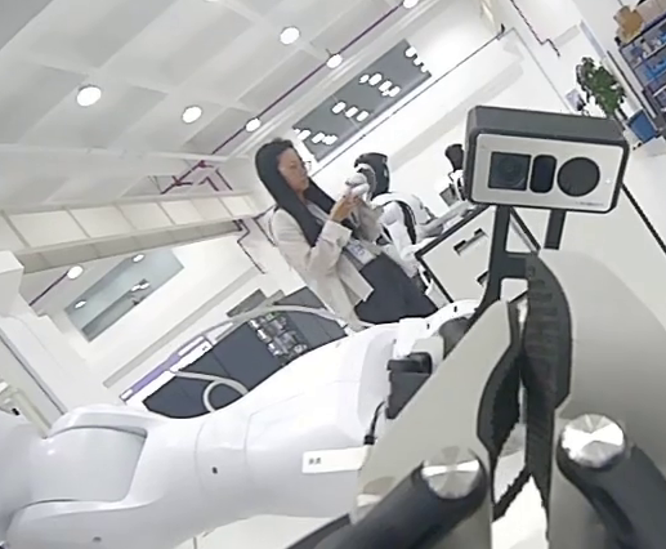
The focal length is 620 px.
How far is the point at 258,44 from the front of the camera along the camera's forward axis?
6.160 m

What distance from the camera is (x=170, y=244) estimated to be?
22.916ft

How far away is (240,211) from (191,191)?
0.557m

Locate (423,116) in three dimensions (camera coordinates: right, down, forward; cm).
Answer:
(95.0, -164.5, 634.9)

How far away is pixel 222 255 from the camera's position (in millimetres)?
6776

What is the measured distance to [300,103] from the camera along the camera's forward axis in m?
6.897

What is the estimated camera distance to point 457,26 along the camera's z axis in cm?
639.9

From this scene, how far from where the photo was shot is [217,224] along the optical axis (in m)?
7.128

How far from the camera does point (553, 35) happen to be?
5995 mm

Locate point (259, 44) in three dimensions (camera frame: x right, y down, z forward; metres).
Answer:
(-0.648, -2.185, 6.157)

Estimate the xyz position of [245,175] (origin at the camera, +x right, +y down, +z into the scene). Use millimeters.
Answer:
(-890, -1093, 7140)

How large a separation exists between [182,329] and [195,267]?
642 mm

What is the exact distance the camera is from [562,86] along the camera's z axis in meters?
6.037

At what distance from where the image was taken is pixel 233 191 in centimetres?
718.4
